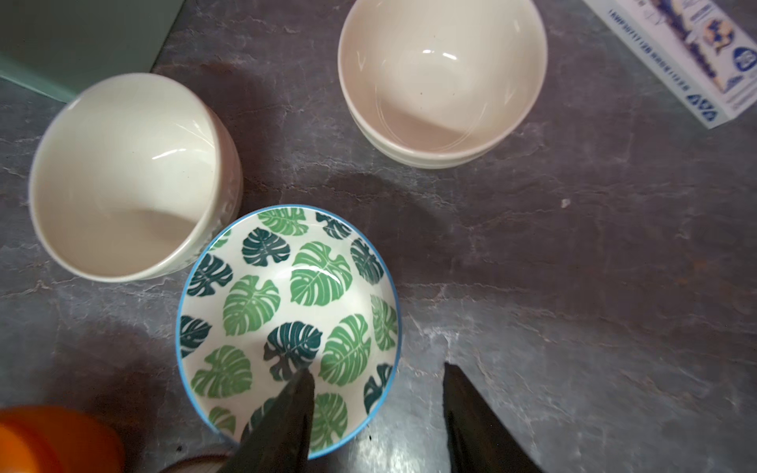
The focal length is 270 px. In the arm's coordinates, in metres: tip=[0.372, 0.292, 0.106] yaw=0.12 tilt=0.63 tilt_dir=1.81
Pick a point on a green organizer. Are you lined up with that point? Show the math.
Green organizer: at (69, 43)
Where the gripper would land, going straight down: (382, 348)
Offset right in the image ≈ -0.206 m
Offset up in the image ≈ 0.176 m
Image right, in the arm's axes = (cos(yaw), sin(yaw)) = (cos(0.12), sin(0.12)) = (0.993, 0.120)
Image up, in the arm's axes = (-sin(yaw), cos(yaw)) = (-0.120, 0.993)
Move = offset right × image right + offset up × image up = -0.206 × (0.993, 0.120) + 0.176 × (-0.120, 0.993) = (-0.226, 0.150) m
New position = tip + move = (0.372, 0.292) + (-0.226, 0.150) = (0.146, 0.442) m
Length of the move = √((-0.226)² + 0.150²) = 0.271 m
Lined up (within 0.02 m)? 0.271 ≥ 0.02, so no
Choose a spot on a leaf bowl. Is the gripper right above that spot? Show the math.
Leaf bowl: at (288, 302)
Where the gripper would land, going straight down: (382, 348)
Offset right in the image ≈ -0.069 m
Offset up in the image ≈ 0.017 m
Image right, in the arm's axes = (cos(yaw), sin(yaw)) = (cos(0.12), sin(0.12)) = (0.993, 0.120)
Image up, in the arm's axes = (-sin(yaw), cos(yaw)) = (-0.120, 0.993)
Move = offset right × image right + offset up × image up = -0.069 × (0.993, 0.120) + 0.017 × (-0.120, 0.993) = (-0.071, 0.009) m
New position = tip + move = (0.372, 0.292) + (-0.071, 0.009) = (0.301, 0.301) m
Length of the move = √((-0.071)² + 0.009²) = 0.072 m
Lined up (within 0.02 m)? 0.072 ≥ 0.02, so no
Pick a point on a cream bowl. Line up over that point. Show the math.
Cream bowl: at (442, 64)
Where the gripper would land, going straight down: (382, 348)
Offset right in the image ≈ 0.044 m
Offset up in the image ≈ 0.180 m
Image right, in the arm's axes = (cos(yaw), sin(yaw)) = (cos(0.12), sin(0.12)) = (0.993, 0.120)
Image up, in the arm's axes = (-sin(yaw), cos(yaw)) = (-0.120, 0.993)
Move = offset right × image right + offset up × image up = 0.044 × (0.993, 0.120) + 0.180 × (-0.120, 0.993) = (0.022, 0.184) m
New position = tip + move = (0.372, 0.292) + (0.022, 0.184) = (0.394, 0.476) m
Length of the move = √(0.022² + 0.184²) = 0.185 m
Lined up before moving (within 0.02 m)? 0.185 ≥ 0.02, so no
